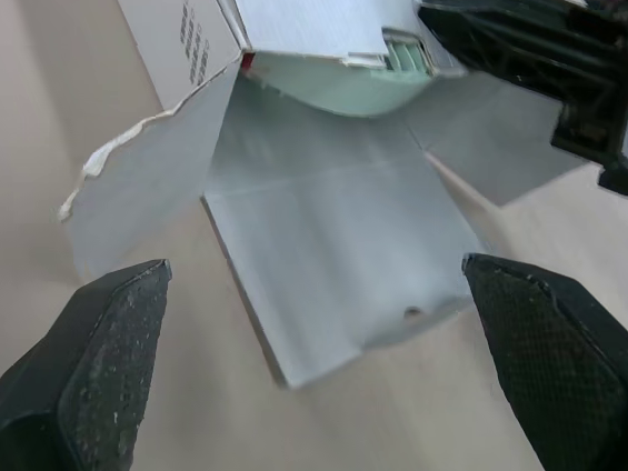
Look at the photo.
**Question:** What's the camera depth reading for the point at 292,212? Roughly is fine. Write numbers in words.
**Answer:** twenty-one centimetres

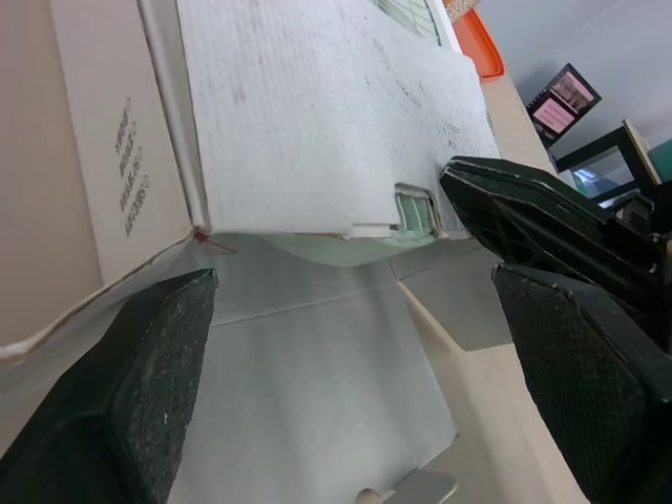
**Question:** What's the camera depth reading for the point at 194,223? Roughly is fine. Write numbers in words.
**Answer:** seven centimetres

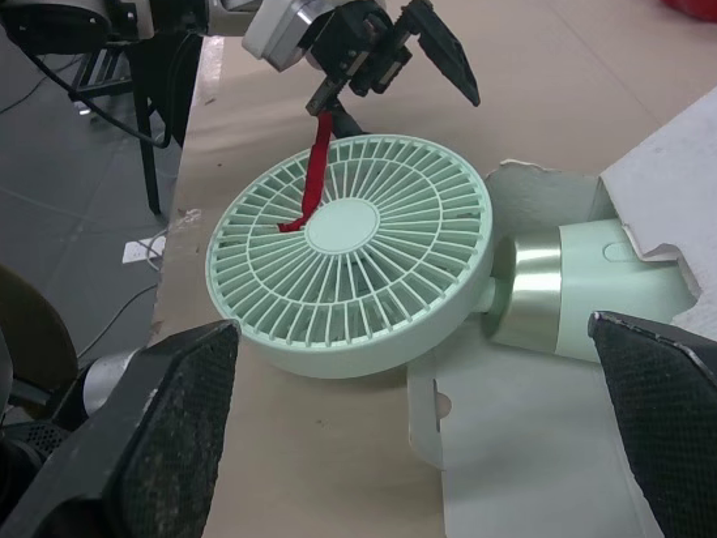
**Question:** What's the camera depth reading for the point at 304,340? Roughly is fine. Write numbers in words.
**Answer:** twenty-one centimetres

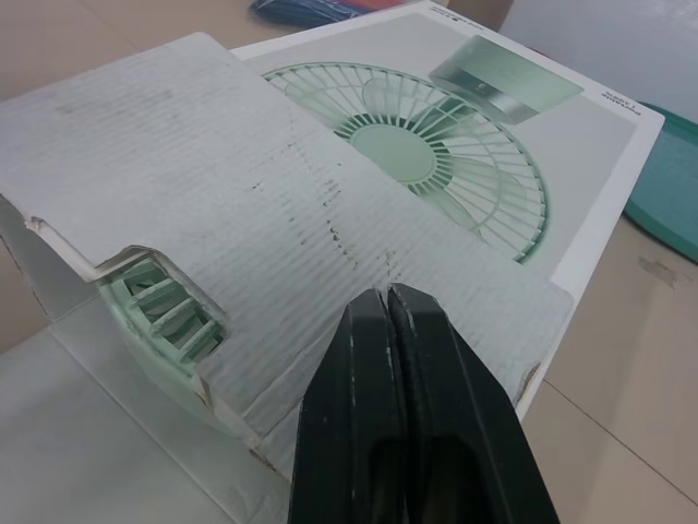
**Question:** What's the camera depth reading for the point at 188,488? Roughly is fine. Write numbers in words.
**Answer:** fourteen centimetres

